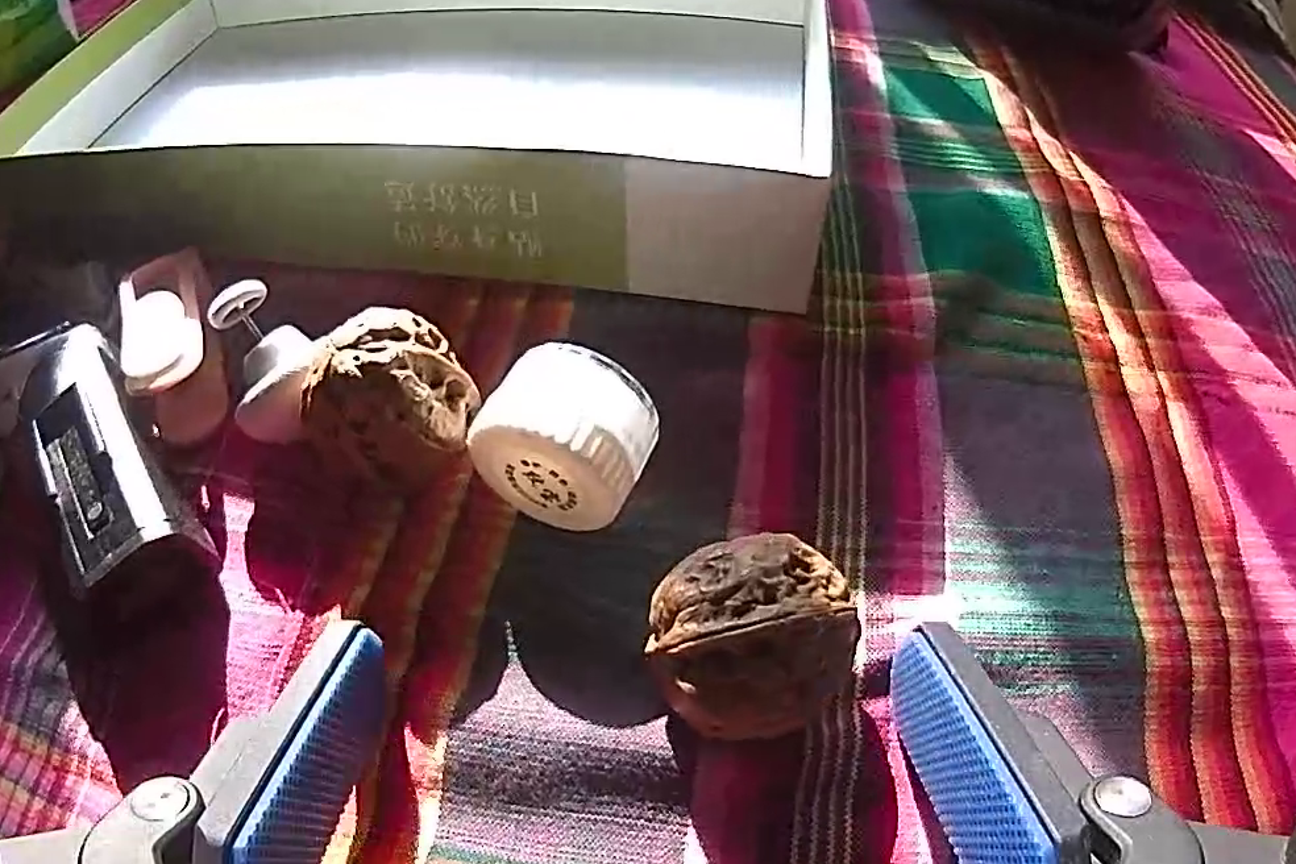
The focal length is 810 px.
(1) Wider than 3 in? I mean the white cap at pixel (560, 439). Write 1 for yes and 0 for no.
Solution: 0
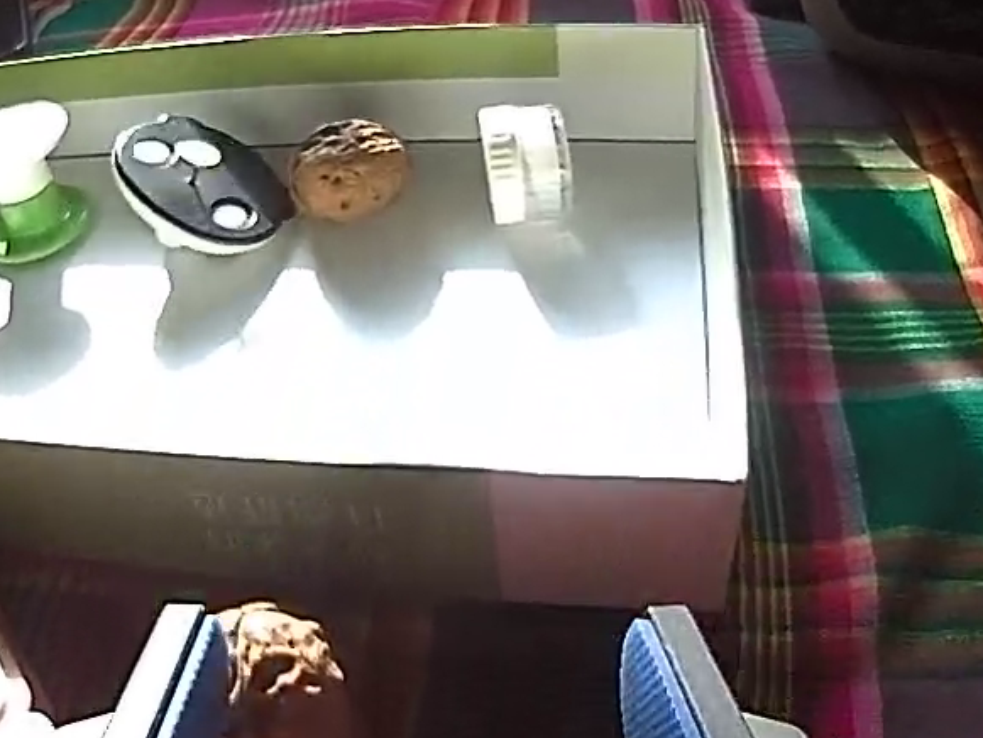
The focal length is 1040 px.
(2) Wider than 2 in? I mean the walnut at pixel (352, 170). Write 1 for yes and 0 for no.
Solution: 0
